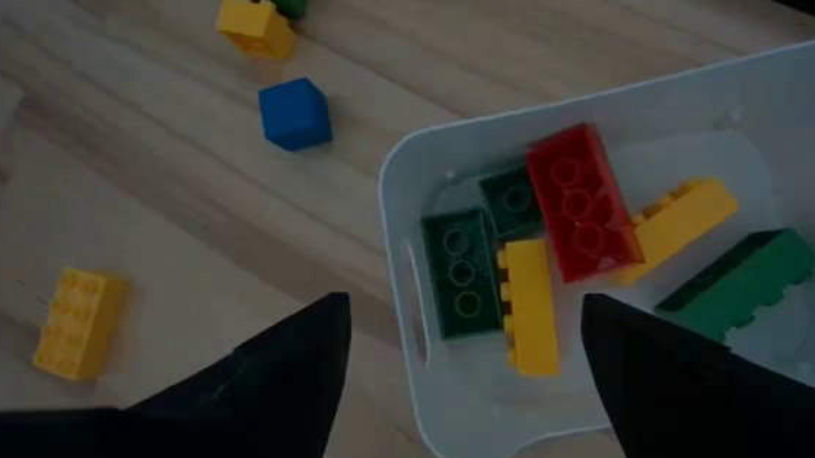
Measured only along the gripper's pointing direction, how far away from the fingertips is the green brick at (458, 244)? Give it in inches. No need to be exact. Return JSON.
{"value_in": 5}
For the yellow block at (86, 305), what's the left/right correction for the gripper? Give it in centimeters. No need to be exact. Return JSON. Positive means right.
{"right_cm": -22}
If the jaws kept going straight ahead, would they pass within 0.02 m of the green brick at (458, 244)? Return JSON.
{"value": false}
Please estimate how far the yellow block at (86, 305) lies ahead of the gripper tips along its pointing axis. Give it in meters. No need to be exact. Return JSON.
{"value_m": 0.15}
